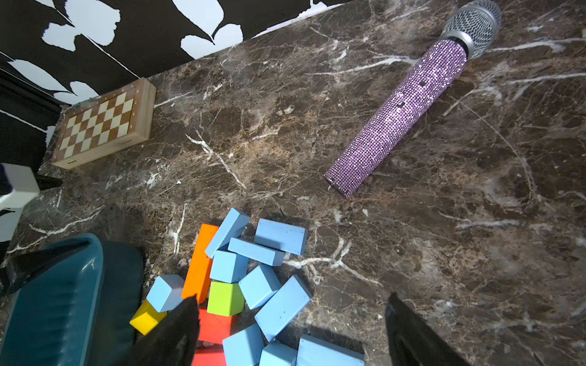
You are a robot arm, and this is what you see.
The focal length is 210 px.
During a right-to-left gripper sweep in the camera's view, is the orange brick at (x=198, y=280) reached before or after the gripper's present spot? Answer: after
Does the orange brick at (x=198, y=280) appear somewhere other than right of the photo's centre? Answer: yes
